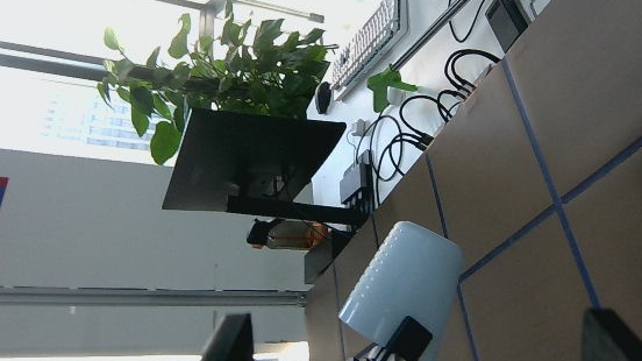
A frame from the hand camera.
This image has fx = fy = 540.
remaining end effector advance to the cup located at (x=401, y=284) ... 0.260 m
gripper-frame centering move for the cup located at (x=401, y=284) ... 0.009 m right; 0.096 m down
